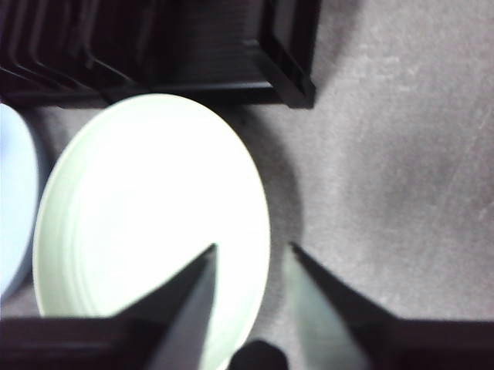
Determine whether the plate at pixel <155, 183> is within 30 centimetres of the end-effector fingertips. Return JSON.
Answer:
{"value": true}
